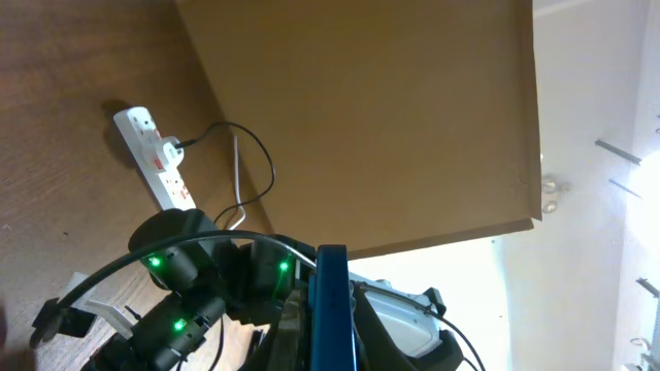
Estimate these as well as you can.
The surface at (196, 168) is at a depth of 0.71 m.
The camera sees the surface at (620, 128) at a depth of 2.27 m.
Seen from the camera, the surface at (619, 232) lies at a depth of 2.62 m.
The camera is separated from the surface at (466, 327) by 3.26 m.
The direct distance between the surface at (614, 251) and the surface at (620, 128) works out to 1.08 m.
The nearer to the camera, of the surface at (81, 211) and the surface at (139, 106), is the surface at (81, 211).
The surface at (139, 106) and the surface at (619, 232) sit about 3.35 m from each other.
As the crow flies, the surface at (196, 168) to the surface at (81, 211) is 0.30 m.
